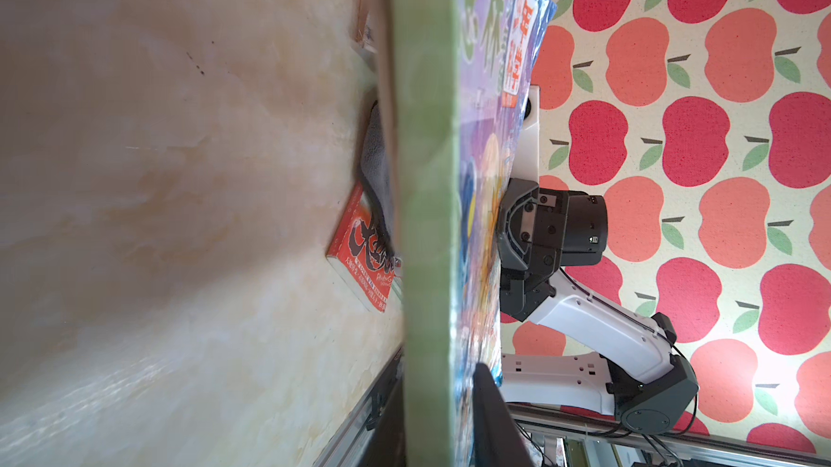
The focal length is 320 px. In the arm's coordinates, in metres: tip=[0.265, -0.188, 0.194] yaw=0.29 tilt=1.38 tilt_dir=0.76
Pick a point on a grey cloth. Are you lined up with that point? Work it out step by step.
Grey cloth: pixel (375, 163)
Spot straight below the gripper: (448, 375)
Gap right in the image ≈ 0.274 m, after correcting for the viewing angle (in raw pixels, the point is left of the landing spot)
Gap up in the image ≈ 0.087 m
Image right, in the arm's axes = (cos(yaw), sin(yaw)) = (cos(0.29), sin(0.29)) = (0.958, 0.286)
Image up, in the arm's axes = (-sin(yaw), cos(yaw)) = (-0.286, 0.958)
Move = gap right × image right + gap up × image up = 0.274 × (0.958, 0.286) + 0.087 × (-0.286, 0.958) = (0.238, 0.162) m
Target = tip + move = (0.265, -0.188) + (0.238, 0.162) = (0.503, -0.026) m
Length of the move = √(0.238² + 0.162²) = 0.288 m
Lined up (within 0.02 m)? 0.288 ≥ 0.02, so no
